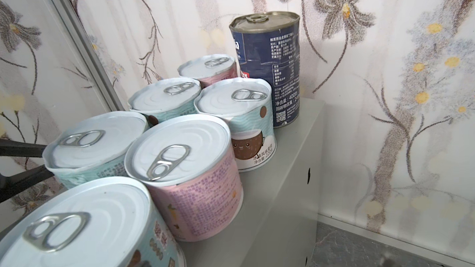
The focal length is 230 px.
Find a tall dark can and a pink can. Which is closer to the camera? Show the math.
Tall dark can: pixel (264, 32), depth: about 21.4 cm
Pink can: pixel (179, 157), depth: about 15.7 cm
Comparison: 15.7 < 21.4
Answer: pink can
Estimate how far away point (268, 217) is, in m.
0.191
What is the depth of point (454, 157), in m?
0.401
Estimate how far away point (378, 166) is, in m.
0.475
